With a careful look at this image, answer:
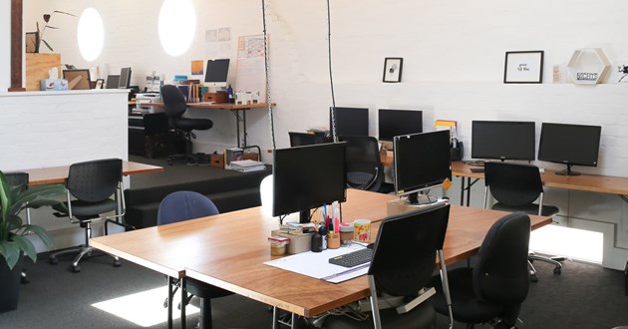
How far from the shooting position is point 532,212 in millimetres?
5297

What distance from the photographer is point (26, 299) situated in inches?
185

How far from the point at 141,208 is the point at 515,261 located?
4073 millimetres

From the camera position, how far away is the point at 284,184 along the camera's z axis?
3227 mm

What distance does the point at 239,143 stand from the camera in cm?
898

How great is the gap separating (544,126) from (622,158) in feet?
2.12

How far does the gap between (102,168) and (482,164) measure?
3250mm

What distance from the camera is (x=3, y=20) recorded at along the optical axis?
587cm

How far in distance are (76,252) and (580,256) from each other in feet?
14.0

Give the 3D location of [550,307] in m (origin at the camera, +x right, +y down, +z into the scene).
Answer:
(1.56, 0.94, 4.54)

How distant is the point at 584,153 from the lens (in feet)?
18.0

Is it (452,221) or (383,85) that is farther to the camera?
(383,85)

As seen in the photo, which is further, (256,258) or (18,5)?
(18,5)

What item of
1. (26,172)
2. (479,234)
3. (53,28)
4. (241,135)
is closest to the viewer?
(479,234)

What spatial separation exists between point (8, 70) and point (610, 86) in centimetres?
498

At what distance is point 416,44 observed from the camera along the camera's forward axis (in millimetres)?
6895

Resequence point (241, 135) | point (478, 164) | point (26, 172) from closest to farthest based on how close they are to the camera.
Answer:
point (26, 172)
point (478, 164)
point (241, 135)

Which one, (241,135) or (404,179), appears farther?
(241,135)

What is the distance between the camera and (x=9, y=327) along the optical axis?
417cm

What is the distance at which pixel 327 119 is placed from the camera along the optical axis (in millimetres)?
7805

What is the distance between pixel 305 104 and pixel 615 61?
3.59 metres

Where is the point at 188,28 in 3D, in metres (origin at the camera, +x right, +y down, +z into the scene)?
(-1.74, -1.89, 9.55)

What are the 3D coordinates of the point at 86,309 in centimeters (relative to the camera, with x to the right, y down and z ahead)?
(-149, 95, 450)
